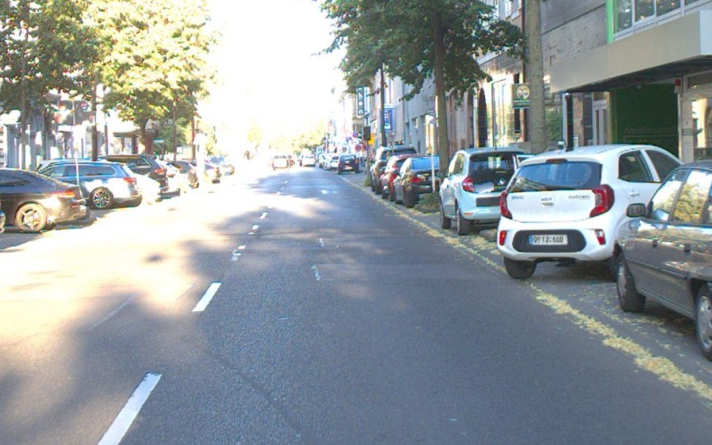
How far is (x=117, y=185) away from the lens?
121 feet

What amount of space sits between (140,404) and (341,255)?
11.0 m

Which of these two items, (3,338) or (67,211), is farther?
(67,211)

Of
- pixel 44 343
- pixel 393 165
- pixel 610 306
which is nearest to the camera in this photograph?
pixel 44 343

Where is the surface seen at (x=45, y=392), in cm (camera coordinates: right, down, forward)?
(-206, 107, 777)

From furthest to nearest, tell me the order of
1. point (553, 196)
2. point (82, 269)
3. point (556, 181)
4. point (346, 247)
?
1. point (346, 247)
2. point (82, 269)
3. point (556, 181)
4. point (553, 196)

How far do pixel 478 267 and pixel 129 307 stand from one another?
564cm

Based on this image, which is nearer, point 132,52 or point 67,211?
point 67,211

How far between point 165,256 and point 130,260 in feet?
2.87

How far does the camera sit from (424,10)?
28129mm

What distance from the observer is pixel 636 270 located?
10933mm

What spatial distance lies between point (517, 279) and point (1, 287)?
6530 millimetres

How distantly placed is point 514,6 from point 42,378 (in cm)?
3180

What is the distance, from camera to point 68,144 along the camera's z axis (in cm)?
6013

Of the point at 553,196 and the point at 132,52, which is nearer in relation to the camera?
the point at 553,196

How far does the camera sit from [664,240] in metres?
9.79

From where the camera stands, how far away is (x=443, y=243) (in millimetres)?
20366

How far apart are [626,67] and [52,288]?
10.8m

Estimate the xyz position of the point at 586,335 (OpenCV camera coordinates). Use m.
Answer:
(1.98, 0.92, 10.14)

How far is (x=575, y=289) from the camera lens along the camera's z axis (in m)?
13.0

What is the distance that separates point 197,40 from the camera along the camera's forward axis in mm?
49240

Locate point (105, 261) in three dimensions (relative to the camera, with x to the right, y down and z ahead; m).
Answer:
(-3.88, 0.57, 18.02)

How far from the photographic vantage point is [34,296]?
531 inches
